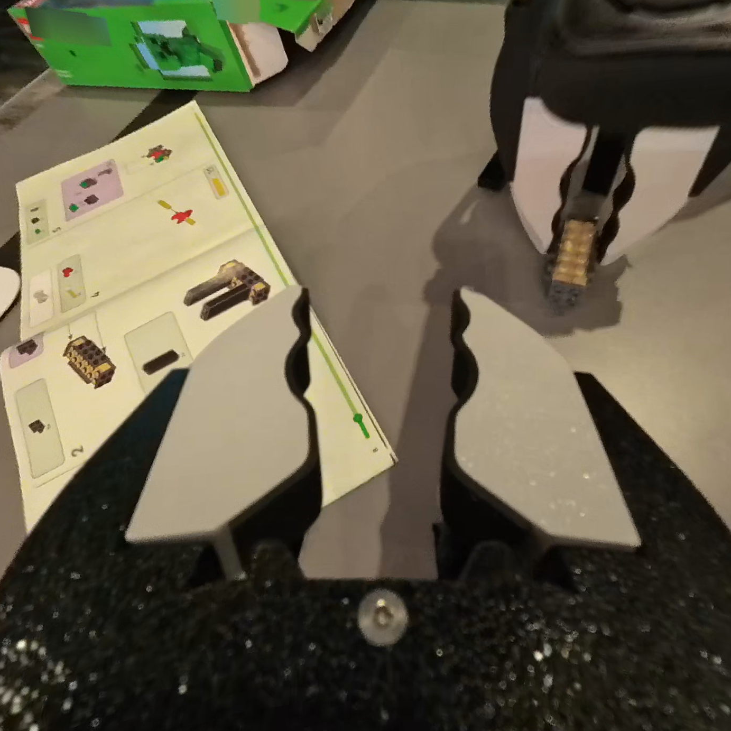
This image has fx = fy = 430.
Query: whats closer to the camera the green box near [178, 16] or the assembly near [571, 258]
Result: the assembly
Query: how far the assembly near [571, 258] from the point at [423, 445]
Result: 122 mm
Query: From this vantage point, how far off is the point at [541, 119]?
Result: 163 mm
Query: I'd like the distance from the camera to the instruction booklet near [156, 263].
Result: 298 mm
